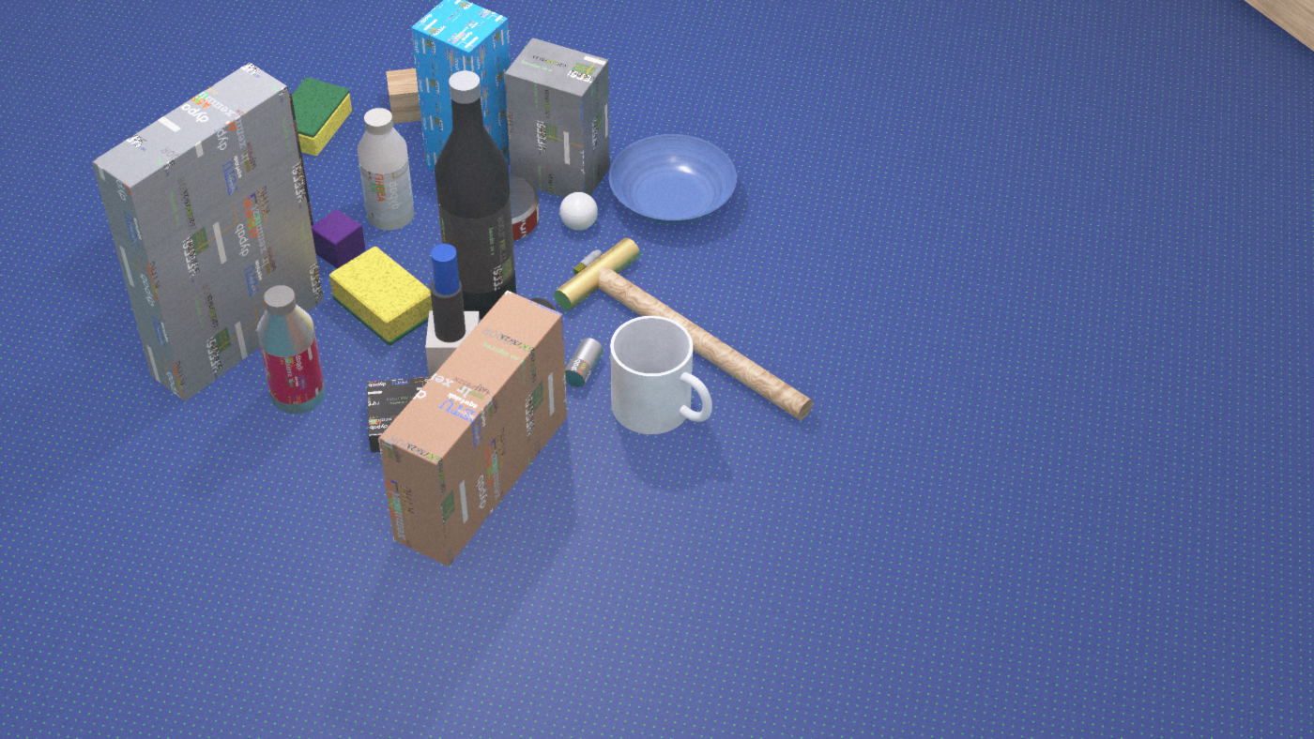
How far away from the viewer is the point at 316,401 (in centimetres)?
202.6

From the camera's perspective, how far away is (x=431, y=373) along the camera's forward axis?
2047mm

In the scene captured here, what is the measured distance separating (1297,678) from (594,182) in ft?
3.088

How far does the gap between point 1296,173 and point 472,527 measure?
42.36 inches

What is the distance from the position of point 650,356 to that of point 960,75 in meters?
0.630

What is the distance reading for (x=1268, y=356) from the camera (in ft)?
6.855

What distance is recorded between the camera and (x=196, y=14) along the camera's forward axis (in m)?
2.468

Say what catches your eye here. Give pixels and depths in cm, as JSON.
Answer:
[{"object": "bottle", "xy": [475, 201], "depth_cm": 198.7}, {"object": "box", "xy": [558, 118], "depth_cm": 215.8}]

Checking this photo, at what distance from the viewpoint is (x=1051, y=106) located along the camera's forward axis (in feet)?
7.752

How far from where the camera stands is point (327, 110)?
2.292m

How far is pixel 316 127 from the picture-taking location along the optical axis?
227.2cm

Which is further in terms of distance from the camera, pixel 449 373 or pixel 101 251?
pixel 101 251

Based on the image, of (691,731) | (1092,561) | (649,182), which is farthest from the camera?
(649,182)

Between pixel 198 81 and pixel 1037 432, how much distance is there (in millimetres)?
1103

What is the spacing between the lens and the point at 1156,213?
7.342 ft

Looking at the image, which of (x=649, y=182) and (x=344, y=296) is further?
(x=649, y=182)

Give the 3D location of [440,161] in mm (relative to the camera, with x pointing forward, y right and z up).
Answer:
(1986, -220, 212)

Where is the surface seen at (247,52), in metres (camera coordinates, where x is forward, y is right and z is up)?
(2.418, -0.508, 0.393)
